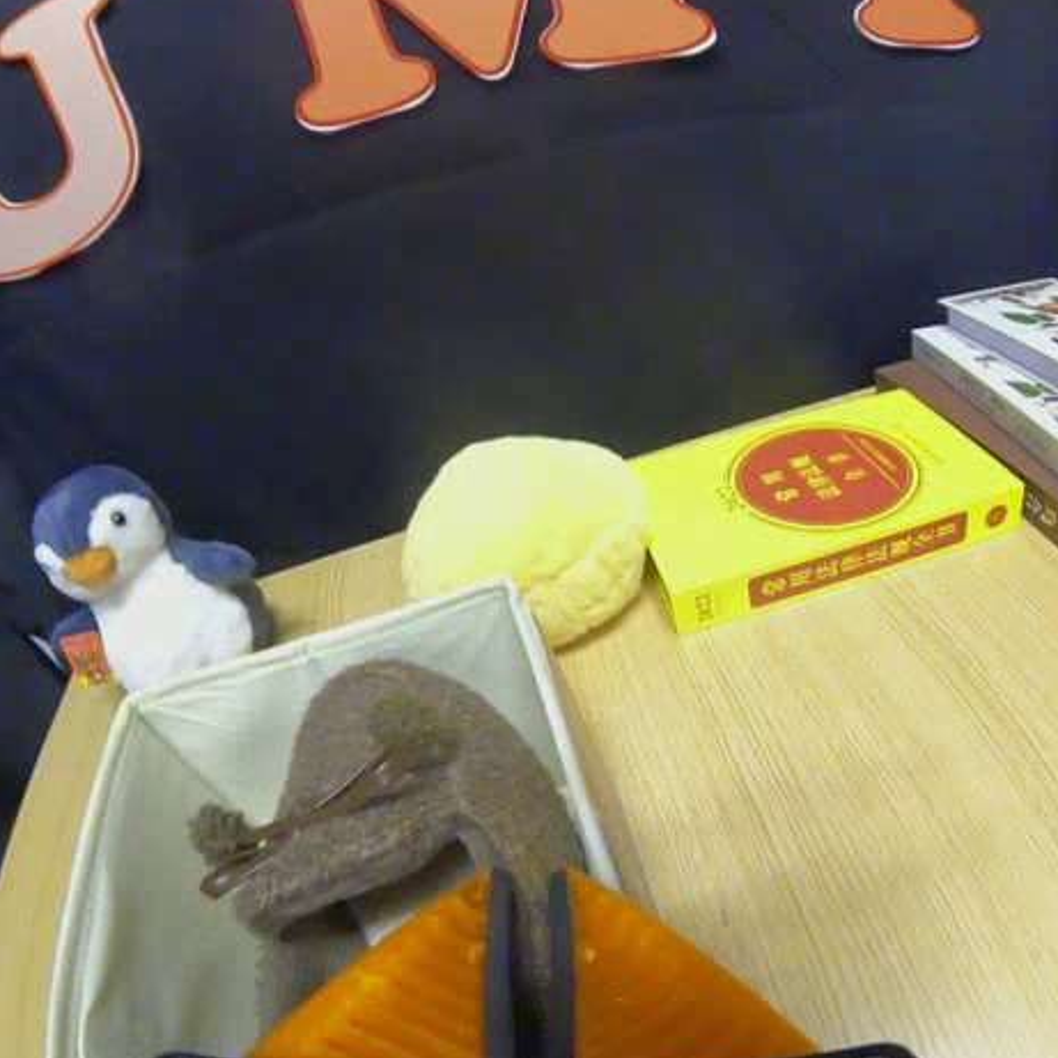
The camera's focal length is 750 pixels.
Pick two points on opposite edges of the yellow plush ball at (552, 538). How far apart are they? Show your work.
Real size ≈ 15.1 cm
Edges: (420, 497), (645, 567)
Size in the image = √((645 - 420)² + (567 - 497)²) = 236 px
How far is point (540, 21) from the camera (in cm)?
45.1
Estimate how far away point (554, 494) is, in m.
0.44
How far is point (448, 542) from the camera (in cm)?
44.3
